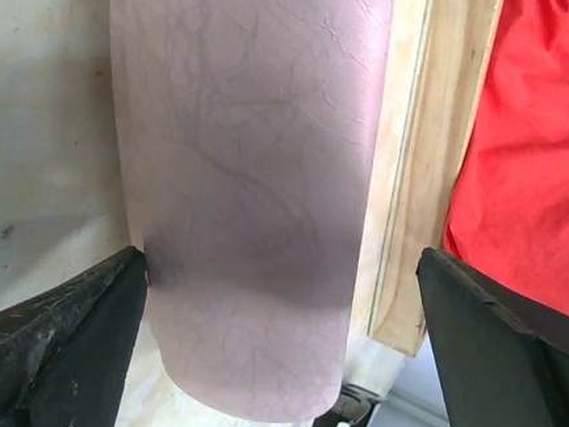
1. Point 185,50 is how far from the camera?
roughly 11.3 centimetres
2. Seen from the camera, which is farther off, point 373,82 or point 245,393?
point 245,393
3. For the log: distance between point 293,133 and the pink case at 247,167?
roughly 1.4 centimetres
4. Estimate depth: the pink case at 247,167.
roughly 12.2 centimetres
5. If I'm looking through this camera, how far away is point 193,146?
roughly 12.3 centimetres
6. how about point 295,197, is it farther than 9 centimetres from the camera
yes
